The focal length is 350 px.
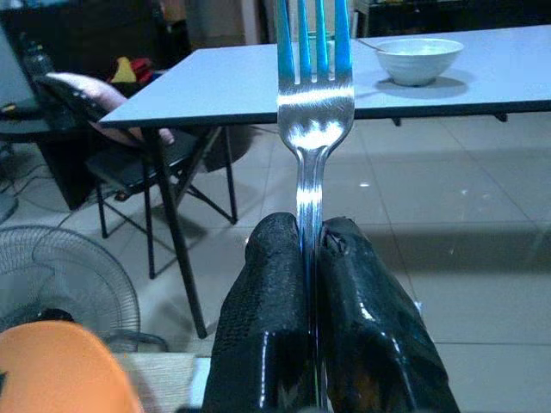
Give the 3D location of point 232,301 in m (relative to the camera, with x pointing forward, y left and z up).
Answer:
(0.072, 0.010, -0.019)

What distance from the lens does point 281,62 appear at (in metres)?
0.124

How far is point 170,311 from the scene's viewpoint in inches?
41.80

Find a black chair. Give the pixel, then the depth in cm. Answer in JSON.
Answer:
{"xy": [130, 176], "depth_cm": 107.2}

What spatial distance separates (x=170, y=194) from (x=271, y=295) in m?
0.728

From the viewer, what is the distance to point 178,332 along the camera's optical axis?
100.1cm

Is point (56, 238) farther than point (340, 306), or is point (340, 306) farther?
point (56, 238)

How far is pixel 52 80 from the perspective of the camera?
3.243ft

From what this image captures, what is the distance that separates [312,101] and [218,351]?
0.269 ft

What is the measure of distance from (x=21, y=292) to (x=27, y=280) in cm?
2.4

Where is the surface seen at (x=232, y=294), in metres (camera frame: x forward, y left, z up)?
(0.079, 0.011, -0.020)

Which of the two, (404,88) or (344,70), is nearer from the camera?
(344,70)

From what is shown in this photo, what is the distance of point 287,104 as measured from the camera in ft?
0.383

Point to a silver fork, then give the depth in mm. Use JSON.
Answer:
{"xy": [314, 113], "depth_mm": 112}

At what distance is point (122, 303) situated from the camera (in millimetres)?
811

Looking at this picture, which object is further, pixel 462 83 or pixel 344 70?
pixel 462 83

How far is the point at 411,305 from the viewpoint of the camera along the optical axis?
69mm

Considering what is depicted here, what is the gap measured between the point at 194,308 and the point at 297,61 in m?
0.881

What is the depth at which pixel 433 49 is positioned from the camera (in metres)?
0.683
